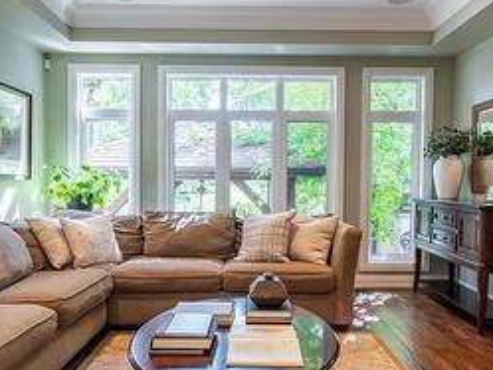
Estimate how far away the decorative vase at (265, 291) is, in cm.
235.5
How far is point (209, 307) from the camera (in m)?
2.341
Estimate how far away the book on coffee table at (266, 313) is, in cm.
222.1
